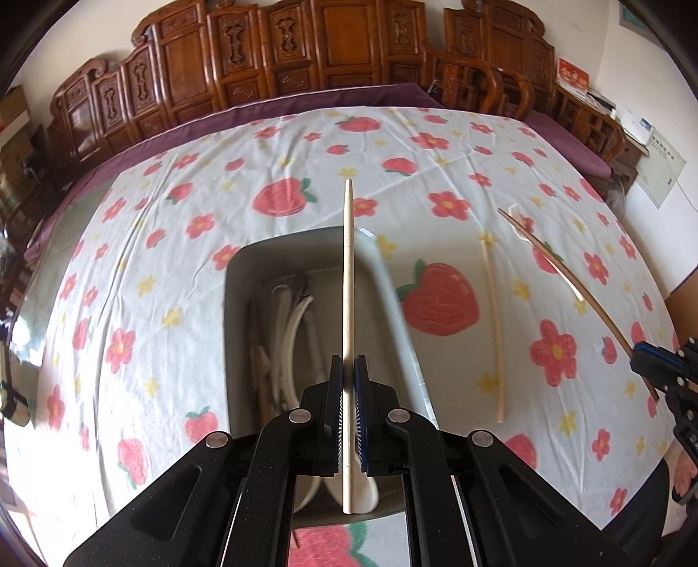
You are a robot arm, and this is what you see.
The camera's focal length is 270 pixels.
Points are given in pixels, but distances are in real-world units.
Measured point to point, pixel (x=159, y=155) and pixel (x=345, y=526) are 0.73 m apart.
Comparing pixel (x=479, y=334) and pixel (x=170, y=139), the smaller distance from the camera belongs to pixel (x=479, y=334).
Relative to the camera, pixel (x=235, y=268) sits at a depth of 0.20 m.
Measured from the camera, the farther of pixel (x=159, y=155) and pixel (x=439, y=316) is pixel (x=159, y=155).
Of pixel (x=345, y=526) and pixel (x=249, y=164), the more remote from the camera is pixel (x=249, y=164).
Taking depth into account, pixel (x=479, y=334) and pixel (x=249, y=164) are 0.40 m apart.
